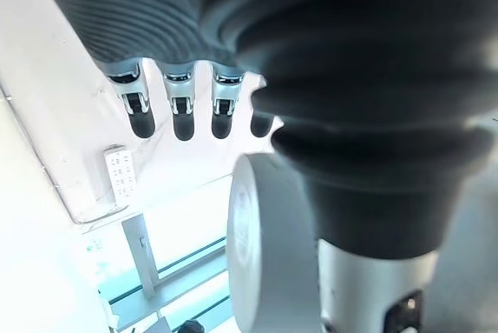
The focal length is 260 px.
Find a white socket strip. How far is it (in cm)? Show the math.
Pixel: (121, 176)
Opposite edges: (110, 178), (134, 173)
Size in pixels = √((134 − 110)² + (178 − 173)²) = 25 px
Physical size ≈ 7.0 cm
Depth = focal length × physical size / size in pixels = 260 × 7.0 / 25 = 72.8 cm
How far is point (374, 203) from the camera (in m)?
0.061
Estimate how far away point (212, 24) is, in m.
0.071
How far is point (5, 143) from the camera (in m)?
0.536
